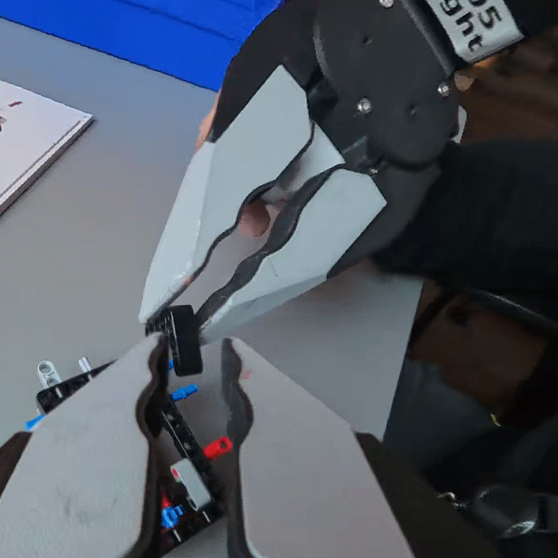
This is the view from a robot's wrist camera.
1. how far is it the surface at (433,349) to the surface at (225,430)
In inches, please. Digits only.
48.5
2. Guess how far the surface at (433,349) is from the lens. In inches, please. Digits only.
54.9
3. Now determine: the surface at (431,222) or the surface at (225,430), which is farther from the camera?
surface at (431,222)
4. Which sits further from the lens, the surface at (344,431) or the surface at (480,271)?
surface at (480,271)
